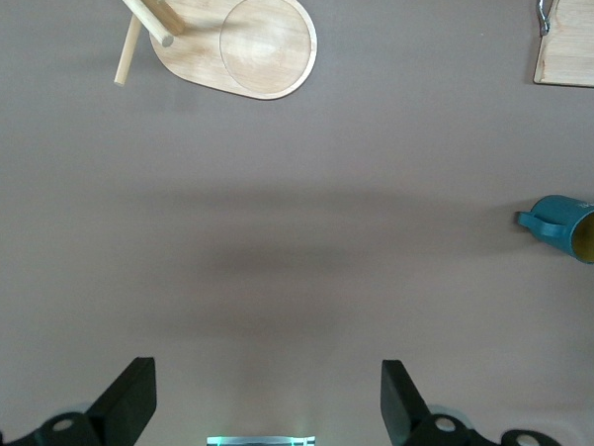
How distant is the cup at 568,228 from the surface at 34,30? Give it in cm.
75.0 cm

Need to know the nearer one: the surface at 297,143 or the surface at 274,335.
The surface at 297,143

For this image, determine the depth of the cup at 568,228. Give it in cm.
51.0 cm

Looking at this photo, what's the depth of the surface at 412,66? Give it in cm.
52.6 cm

